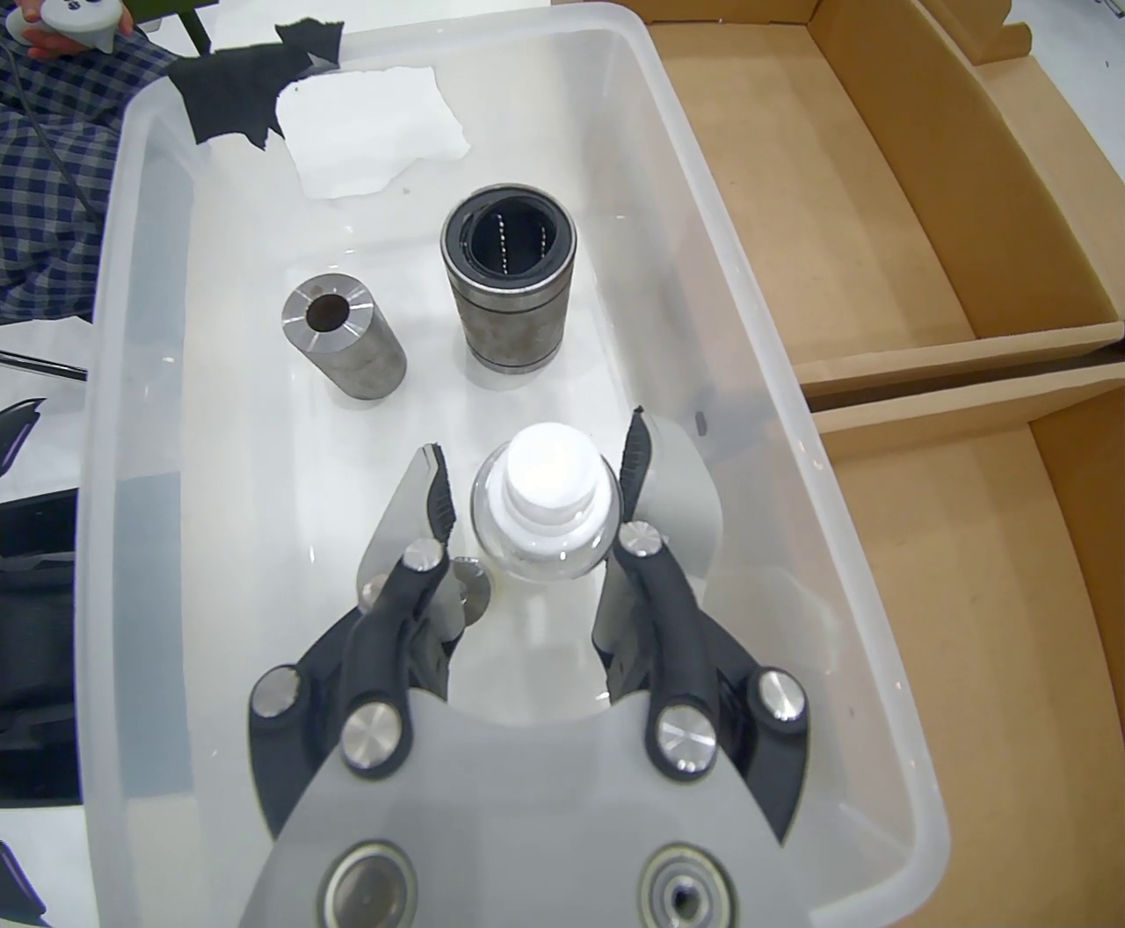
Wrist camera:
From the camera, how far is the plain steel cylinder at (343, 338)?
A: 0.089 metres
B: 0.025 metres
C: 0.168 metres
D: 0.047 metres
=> C
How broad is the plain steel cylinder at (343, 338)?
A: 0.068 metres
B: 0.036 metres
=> B
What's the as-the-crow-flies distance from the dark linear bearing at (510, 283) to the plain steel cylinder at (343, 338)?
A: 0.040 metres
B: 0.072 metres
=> B
